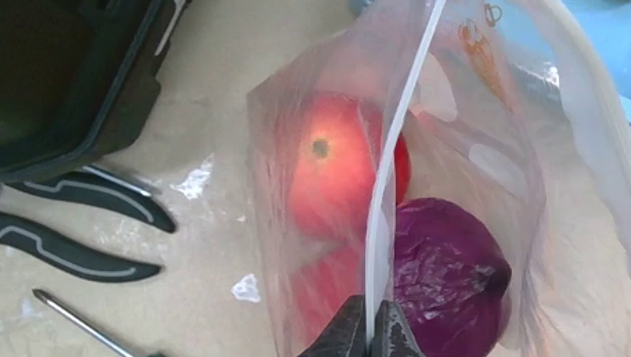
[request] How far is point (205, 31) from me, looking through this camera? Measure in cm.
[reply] About 36.7cm.
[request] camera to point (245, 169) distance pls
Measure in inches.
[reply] It's 14.3in away.
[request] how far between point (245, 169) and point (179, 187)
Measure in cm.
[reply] It's about 4.0cm.
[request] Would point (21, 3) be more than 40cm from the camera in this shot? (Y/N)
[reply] N
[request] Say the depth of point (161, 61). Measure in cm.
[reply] Roughly 35.7cm.
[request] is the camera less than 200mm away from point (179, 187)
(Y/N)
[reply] N
